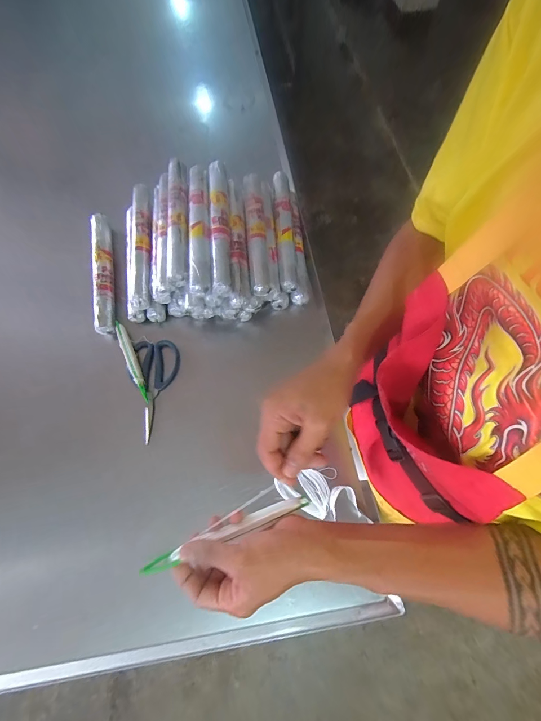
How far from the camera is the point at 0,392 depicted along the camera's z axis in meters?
0.641

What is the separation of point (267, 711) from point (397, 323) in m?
1.432

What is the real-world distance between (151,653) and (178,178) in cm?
77.2

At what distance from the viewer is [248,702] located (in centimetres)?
110.4

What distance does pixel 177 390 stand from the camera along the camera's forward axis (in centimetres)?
74.2

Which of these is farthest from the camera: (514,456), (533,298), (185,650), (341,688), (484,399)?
(341,688)

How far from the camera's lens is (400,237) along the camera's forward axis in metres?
0.387

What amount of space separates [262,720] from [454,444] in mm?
1382

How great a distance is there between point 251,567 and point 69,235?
1.261 metres

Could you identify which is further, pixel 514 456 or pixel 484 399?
pixel 484 399

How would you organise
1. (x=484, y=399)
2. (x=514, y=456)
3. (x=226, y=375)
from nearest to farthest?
1. (x=514, y=456)
2. (x=484, y=399)
3. (x=226, y=375)

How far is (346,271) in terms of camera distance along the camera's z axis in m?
1.750

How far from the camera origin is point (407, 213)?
1827 millimetres

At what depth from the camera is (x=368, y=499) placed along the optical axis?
0.532 m

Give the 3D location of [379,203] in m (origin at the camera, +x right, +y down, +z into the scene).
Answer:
(0.626, -0.904, 1.821)

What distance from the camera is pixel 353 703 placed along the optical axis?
104.9cm

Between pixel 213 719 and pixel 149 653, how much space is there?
1037 mm

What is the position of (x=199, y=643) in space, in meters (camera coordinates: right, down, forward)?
(-0.101, 0.400, 0.449)

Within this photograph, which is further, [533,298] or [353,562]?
[353,562]

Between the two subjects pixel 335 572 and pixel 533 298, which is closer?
pixel 533 298

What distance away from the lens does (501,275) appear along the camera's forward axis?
0.231 metres

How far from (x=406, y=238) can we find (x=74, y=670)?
719mm

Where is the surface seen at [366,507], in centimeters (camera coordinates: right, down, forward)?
(16.1, 24.6, 53.1)
